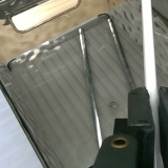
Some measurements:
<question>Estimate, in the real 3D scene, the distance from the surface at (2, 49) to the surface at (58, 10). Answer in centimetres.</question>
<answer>8.0 cm</answer>
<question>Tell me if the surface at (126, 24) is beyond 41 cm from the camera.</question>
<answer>No</answer>
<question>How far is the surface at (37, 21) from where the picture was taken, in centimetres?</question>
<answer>29.2 cm</answer>
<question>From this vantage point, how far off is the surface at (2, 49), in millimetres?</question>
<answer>297 mm</answer>
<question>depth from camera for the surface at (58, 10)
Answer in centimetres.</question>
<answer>29.4 cm</answer>
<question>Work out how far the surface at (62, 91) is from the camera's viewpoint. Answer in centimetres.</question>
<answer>27.1 cm</answer>
